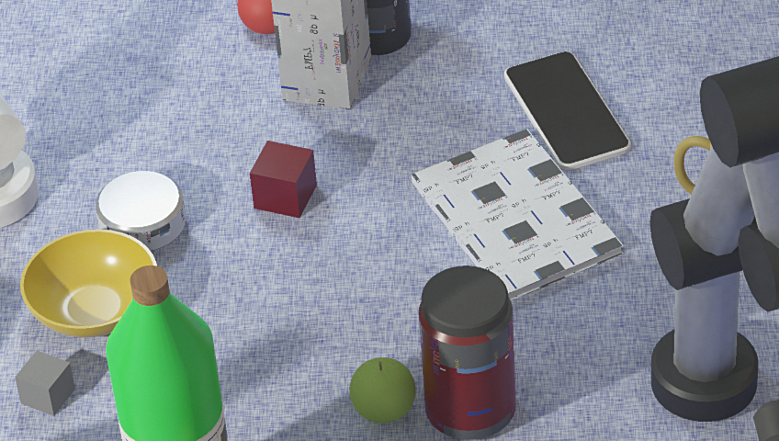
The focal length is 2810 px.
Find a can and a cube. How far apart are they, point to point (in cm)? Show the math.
Can: at (142, 208), depth: about 269.2 cm
Cube: at (283, 179), depth: about 269.0 cm
Gap in the image plane: about 13.8 cm
Depth gap = 269.2 - 269.0 = 0.2 cm
Straight-line distance = sqrt(gap in the image plane^2 + depth gap^2) = sqrt(13.8^2 + 0.2^2) = 13.8 cm
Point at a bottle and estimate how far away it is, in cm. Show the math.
Position in the image: (163, 367)
Opposite edges: (108, 364), (214, 349)
Apparent size = sqrt((214 - 108)^2 + (364 - 349)^2) = 107 px
Actual size: about 8.6 cm
Depth = focal length * actual size / apparent size = 2810 * 8.6 / 107 = 225.9 cm
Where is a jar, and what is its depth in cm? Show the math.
Position in the image: (468, 352)
Opposite edges: (422, 355), (514, 349)
Apparent size = sqrt((514 - 422)^2 + (355 - 349)^2) = 92 px
Actual size: about 8.0 cm
Depth = focal length * actual size / apparent size = 2810 * 8.0 / 92 = 244.3 cm
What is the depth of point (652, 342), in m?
2.580
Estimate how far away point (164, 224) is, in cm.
268.0
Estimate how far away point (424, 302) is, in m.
2.425
